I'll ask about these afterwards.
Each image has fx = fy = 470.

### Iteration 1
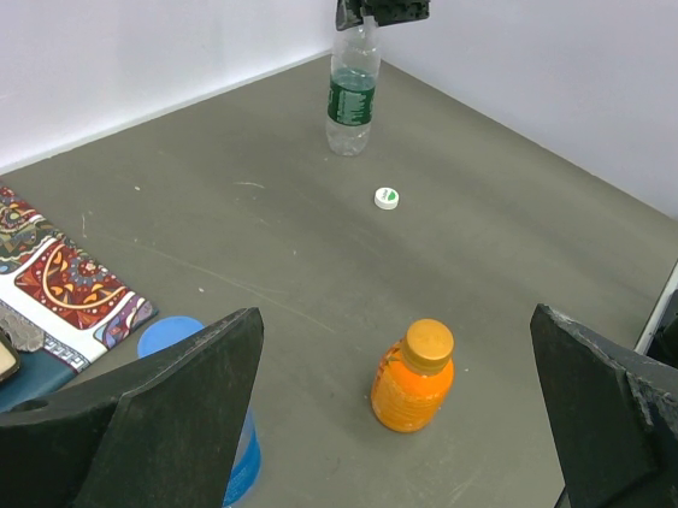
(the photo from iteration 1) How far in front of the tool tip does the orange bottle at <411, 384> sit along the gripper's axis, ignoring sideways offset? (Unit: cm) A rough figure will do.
8


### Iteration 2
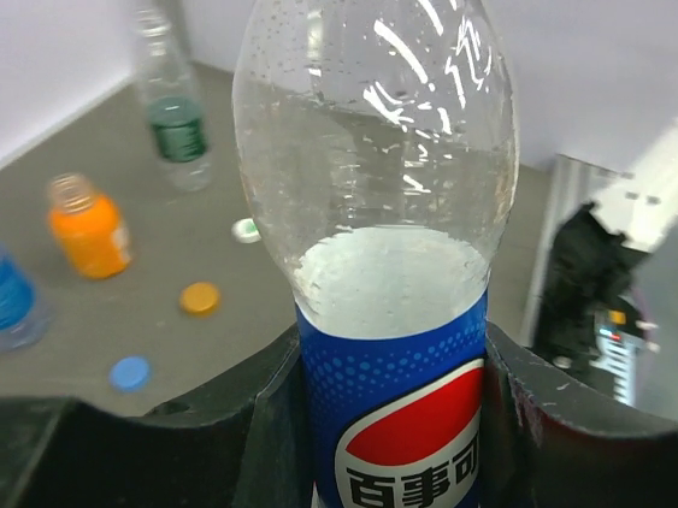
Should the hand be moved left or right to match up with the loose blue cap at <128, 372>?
left

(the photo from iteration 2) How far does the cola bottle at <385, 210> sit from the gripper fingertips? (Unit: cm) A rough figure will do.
7

